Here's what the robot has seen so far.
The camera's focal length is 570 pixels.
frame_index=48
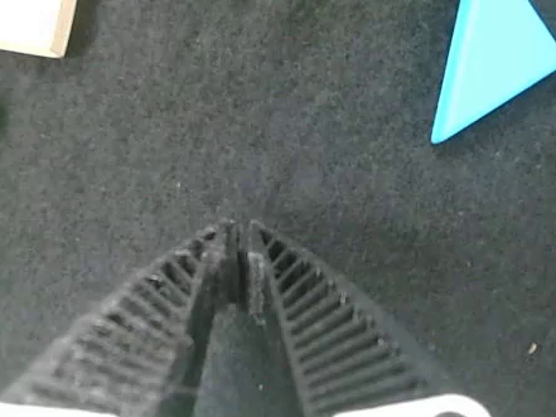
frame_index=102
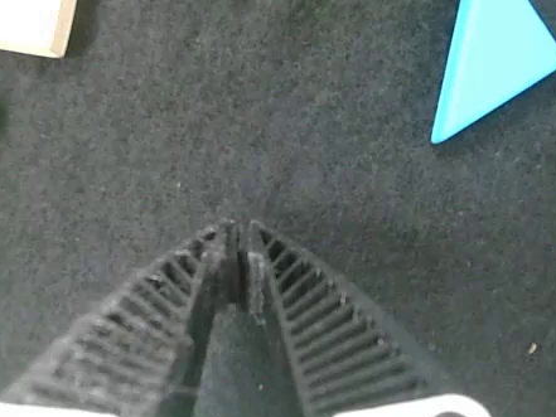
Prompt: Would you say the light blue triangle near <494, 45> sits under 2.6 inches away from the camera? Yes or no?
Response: No.

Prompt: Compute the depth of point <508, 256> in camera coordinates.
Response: Approx. 5.6 inches.

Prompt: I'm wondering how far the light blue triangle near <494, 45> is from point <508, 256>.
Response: Approx. 2.0 inches.

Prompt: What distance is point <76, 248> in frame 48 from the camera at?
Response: Approx. 5.9 inches.

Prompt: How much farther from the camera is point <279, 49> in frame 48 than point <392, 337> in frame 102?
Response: 2.1 inches.

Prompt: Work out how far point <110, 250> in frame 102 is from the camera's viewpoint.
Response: Approx. 5.6 inches.

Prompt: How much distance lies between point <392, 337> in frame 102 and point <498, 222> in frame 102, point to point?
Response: Approx. 2.4 inches.

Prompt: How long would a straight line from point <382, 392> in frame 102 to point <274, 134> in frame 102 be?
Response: Approx. 2.9 inches.

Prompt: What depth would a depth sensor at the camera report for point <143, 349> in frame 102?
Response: Approx. 3.7 inches.

